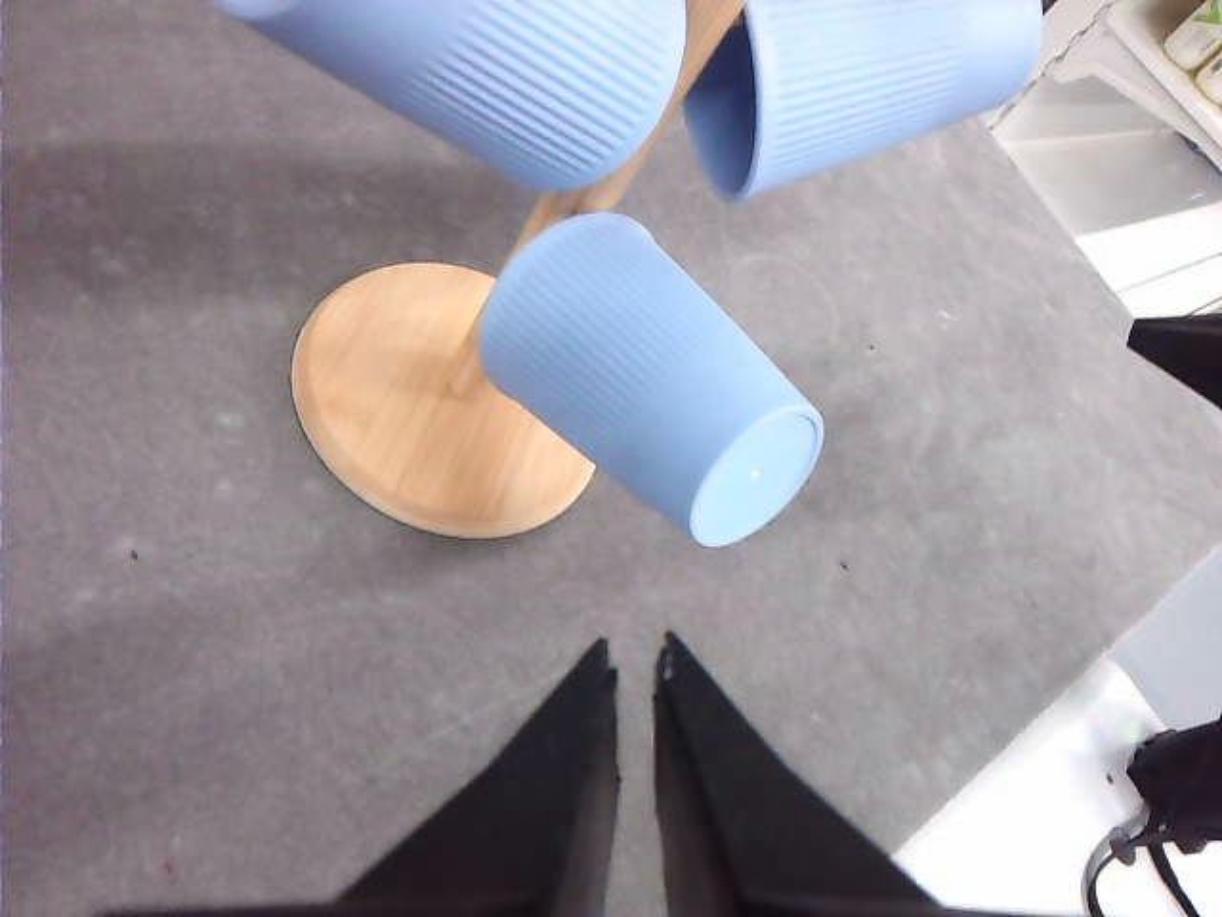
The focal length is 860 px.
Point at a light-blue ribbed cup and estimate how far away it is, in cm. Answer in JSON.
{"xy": [600, 335], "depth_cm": 26.5}
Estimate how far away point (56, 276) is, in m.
0.366
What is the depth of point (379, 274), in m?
0.427
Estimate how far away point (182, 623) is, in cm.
32.2
